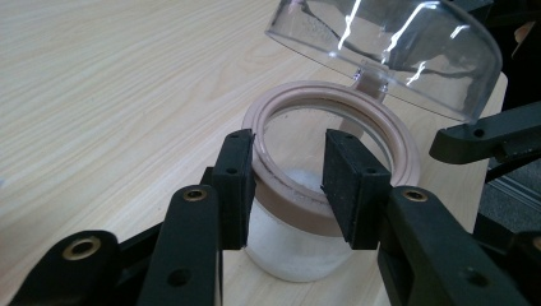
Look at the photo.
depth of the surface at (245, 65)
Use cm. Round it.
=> around 31 cm
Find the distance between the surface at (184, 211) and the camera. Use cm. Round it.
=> around 7 cm
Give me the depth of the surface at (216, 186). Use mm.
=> around 78 mm
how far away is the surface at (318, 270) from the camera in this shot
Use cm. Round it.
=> around 16 cm
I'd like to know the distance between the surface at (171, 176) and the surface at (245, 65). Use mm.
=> around 158 mm
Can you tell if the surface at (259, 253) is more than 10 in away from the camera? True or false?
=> false
